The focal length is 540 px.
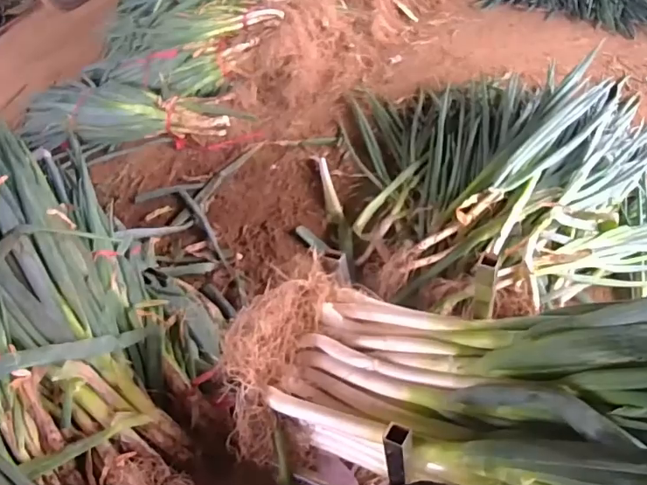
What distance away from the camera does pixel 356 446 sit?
2.343 ft

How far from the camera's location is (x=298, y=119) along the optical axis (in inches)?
69.99

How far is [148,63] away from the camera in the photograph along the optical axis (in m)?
1.823

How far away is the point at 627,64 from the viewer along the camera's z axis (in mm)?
1827

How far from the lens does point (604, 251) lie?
110.2cm

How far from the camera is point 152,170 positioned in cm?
169.0

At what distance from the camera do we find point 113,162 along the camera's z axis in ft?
5.816

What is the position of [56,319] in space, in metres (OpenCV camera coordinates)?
(-0.447, 0.126, 0.810)

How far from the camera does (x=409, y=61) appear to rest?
2.010 meters

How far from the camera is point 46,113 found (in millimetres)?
1858
